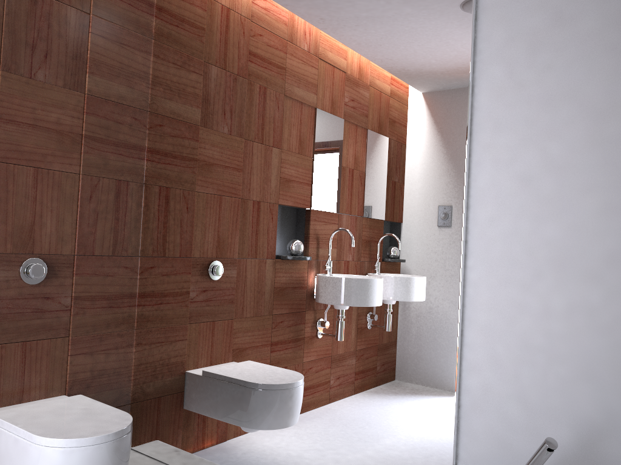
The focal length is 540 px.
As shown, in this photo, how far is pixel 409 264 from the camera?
1577 mm

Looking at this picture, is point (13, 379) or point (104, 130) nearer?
point (13, 379)

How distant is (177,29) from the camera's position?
7.42ft

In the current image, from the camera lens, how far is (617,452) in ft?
4.13

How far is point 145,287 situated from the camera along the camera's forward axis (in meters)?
2.30

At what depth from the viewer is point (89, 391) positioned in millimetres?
2155

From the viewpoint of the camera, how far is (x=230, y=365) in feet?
6.49

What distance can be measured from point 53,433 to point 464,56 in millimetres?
1624

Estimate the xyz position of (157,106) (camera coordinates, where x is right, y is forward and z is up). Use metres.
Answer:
(-0.66, 2.31, 0.54)

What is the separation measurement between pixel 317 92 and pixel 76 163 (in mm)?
997

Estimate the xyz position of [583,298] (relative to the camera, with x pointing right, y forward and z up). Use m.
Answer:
(0.67, 1.32, -0.16)

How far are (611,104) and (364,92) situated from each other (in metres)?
0.70

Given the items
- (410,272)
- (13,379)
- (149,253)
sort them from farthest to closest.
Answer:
(149,253)
(13,379)
(410,272)

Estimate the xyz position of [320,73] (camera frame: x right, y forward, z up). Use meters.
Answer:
(0.03, 1.81, 0.54)

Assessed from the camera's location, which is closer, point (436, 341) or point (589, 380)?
point (589, 380)

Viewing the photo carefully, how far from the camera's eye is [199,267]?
2.11 m

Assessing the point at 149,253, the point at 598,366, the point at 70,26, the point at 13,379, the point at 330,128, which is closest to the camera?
the point at 598,366

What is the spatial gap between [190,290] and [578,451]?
143 cm

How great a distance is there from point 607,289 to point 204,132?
151cm

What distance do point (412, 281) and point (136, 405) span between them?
55.2 inches

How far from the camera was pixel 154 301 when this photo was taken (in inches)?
88.9

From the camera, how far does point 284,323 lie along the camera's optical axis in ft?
6.04

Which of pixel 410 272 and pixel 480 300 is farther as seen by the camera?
pixel 410 272
